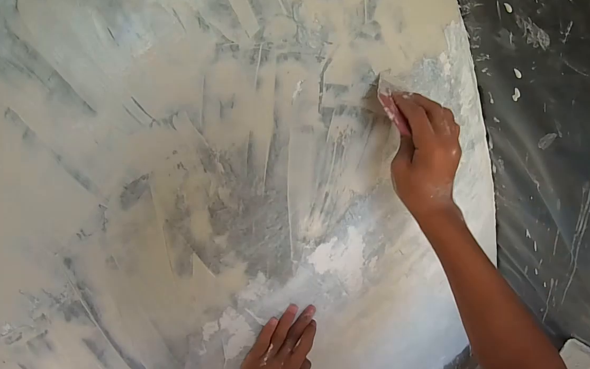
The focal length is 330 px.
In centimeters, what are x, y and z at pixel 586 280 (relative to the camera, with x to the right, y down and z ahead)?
(58.7, 18.3, 44.1)

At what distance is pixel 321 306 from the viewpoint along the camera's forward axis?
46.6cm

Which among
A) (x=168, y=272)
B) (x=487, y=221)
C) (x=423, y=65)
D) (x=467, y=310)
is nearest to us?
(x=467, y=310)

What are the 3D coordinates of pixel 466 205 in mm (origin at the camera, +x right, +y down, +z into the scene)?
(323, 35, 554)

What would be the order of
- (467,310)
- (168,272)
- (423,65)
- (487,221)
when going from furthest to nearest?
(487,221) > (423,65) > (168,272) > (467,310)

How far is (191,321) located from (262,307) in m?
0.100

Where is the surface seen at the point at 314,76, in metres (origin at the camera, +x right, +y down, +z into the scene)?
(0.018, -0.118, 0.341)

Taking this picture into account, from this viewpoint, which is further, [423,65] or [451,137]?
[423,65]

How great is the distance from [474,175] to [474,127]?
0.312 ft

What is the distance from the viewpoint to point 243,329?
1.359ft

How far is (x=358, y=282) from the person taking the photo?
0.483 meters

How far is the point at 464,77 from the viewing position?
1.429ft

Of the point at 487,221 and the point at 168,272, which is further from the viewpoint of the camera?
the point at 487,221

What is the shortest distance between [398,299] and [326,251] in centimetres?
22.1

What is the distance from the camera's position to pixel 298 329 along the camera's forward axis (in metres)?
0.437

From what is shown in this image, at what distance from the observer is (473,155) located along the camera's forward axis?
509 mm

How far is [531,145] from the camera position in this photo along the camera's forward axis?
423 millimetres

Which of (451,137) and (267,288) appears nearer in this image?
(451,137)

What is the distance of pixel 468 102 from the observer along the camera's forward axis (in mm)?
459

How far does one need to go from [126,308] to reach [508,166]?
0.646 m

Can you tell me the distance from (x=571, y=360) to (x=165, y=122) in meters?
1.097

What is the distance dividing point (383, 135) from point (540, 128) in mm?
256

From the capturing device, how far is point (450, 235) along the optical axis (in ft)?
1.014
